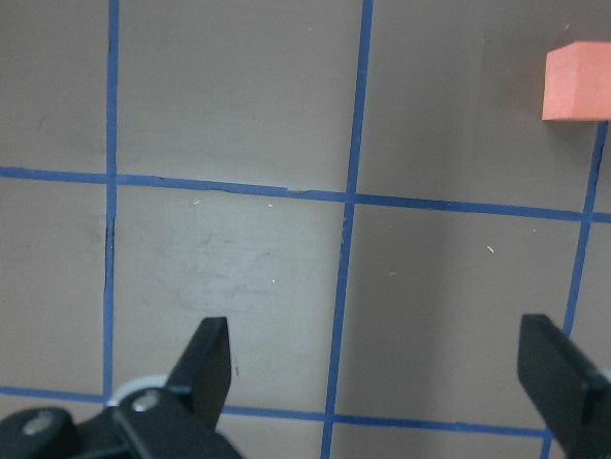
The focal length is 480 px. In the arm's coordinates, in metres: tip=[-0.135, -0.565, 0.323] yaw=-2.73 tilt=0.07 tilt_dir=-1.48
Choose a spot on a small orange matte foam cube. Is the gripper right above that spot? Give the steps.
Small orange matte foam cube: pixel (592, 77)
Where the gripper would land: (350, 202)
Offset right in the image ≈ 0.205 m
Offset up in the image ≈ 0.112 m
Image right, in the arm's axes = (cos(yaw), sin(yaw)) = (cos(-2.73), sin(-2.73)) = (-0.916, -0.400)
Image up, in the arm's axes = (-sin(yaw), cos(yaw)) = (0.400, -0.916)
Move = offset right × image right + offset up × image up = 0.205 × (-0.916, -0.400) + 0.112 × (0.400, -0.916) = (-0.143, -0.185) m
Target = tip + move = (-0.135, -0.565) + (-0.143, -0.185) = (-0.278, -0.750) m
Length of the move = √((-0.143)² + (-0.185)²) = 0.234 m
Lined up (within 0.02 m)? 0.234 ≥ 0.02, so no
